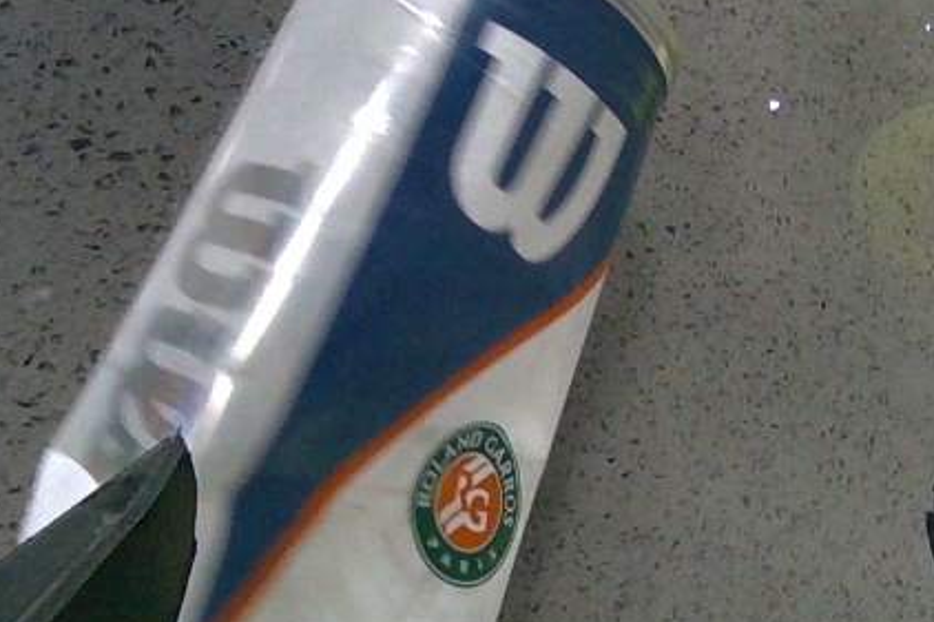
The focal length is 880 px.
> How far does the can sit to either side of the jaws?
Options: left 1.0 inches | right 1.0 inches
left 1.0 inches
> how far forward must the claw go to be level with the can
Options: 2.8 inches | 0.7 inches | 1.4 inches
1.4 inches
